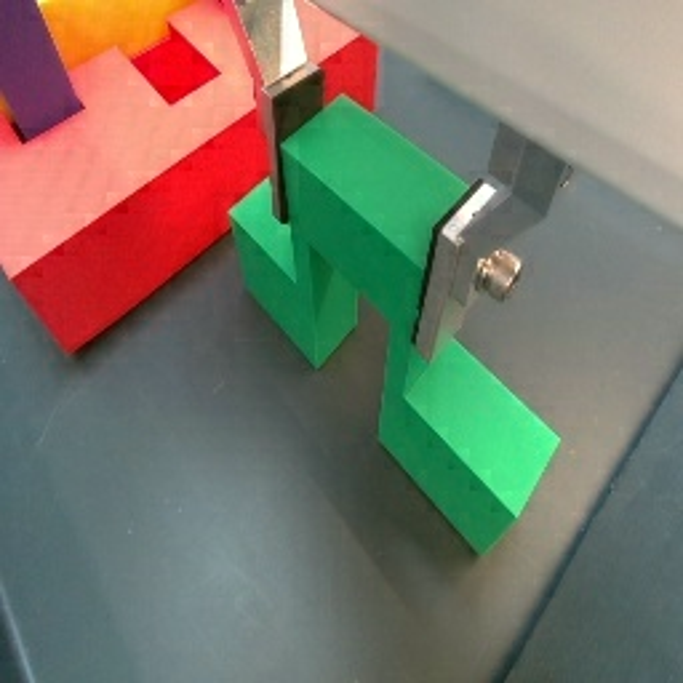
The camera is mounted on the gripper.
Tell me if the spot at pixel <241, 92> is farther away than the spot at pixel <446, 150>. no
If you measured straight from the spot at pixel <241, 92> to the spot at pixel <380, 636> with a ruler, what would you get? 8.4 inches
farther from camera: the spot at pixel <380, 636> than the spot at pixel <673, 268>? no
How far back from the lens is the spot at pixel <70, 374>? 8.6 inches
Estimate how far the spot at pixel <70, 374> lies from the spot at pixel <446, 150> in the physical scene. 10.0 inches
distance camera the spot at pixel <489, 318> 9.1 inches
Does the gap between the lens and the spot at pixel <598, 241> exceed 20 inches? no
